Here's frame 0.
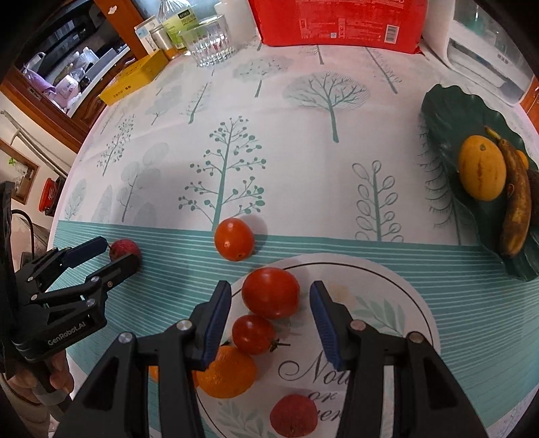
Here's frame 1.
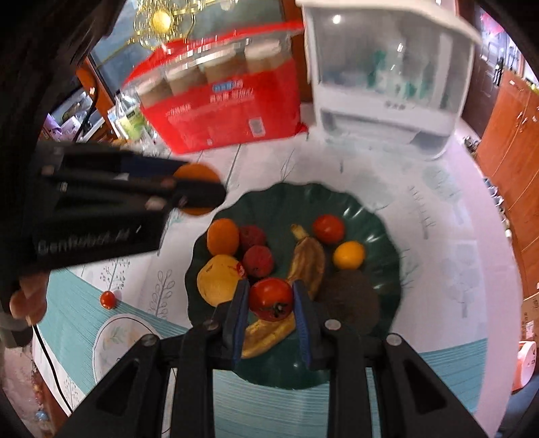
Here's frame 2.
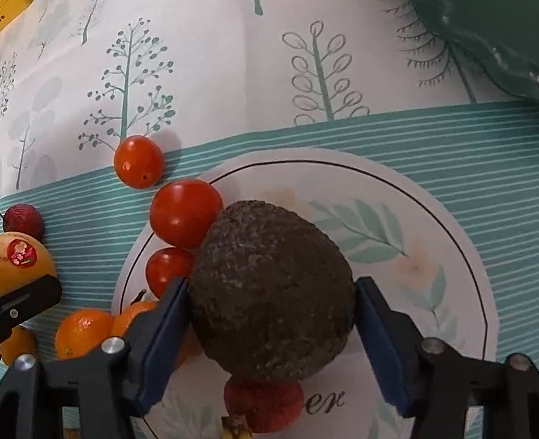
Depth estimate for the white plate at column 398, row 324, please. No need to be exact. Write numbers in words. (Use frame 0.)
eleven centimetres

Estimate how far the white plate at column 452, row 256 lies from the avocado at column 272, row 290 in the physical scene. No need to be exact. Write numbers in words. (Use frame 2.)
nine centimetres

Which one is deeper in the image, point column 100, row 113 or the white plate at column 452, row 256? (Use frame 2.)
point column 100, row 113

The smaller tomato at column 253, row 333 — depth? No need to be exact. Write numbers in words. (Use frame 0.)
eleven centimetres

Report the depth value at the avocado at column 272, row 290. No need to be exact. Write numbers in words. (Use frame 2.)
nine centimetres

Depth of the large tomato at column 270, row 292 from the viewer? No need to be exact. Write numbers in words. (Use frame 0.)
twelve centimetres

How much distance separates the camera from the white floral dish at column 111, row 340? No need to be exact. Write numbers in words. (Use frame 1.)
twenty-two centimetres

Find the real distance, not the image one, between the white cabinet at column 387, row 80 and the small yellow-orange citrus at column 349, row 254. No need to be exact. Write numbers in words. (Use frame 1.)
twenty-five centimetres

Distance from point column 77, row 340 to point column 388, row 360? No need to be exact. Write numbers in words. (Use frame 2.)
fourteen centimetres

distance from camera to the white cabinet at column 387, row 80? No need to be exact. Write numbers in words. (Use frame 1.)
twenty centimetres

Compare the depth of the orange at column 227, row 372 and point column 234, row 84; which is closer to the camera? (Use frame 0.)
the orange at column 227, row 372

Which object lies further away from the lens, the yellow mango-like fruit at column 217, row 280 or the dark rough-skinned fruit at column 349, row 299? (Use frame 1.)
the yellow mango-like fruit

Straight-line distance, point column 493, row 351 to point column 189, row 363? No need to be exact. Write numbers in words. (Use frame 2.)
fifteen centimetres

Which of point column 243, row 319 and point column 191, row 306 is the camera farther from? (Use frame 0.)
point column 191, row 306

